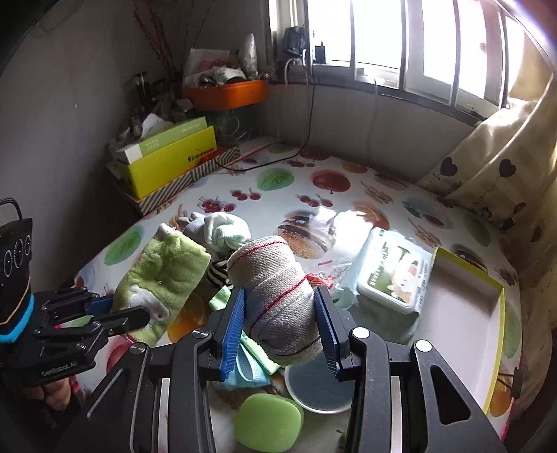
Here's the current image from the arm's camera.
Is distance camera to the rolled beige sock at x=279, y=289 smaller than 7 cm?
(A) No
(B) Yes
A
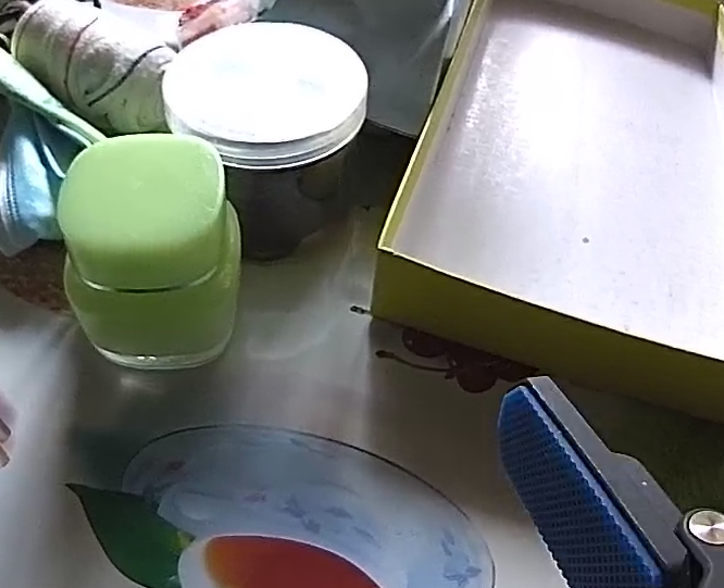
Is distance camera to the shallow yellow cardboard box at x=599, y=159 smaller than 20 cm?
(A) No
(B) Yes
A
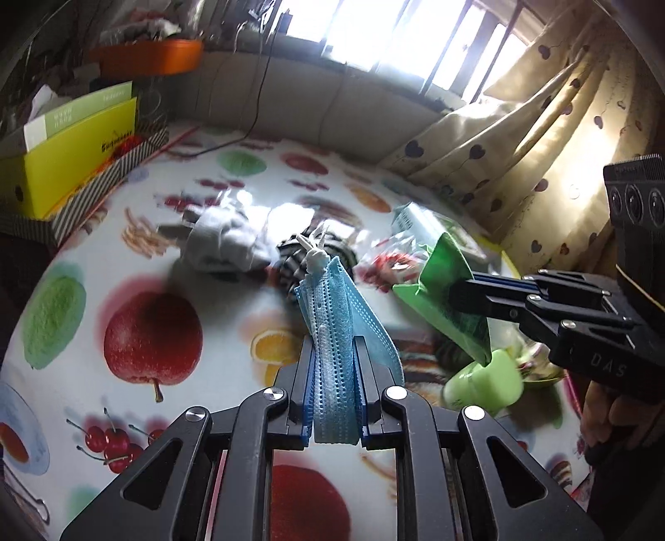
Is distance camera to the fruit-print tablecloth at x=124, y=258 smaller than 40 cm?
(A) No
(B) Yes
B
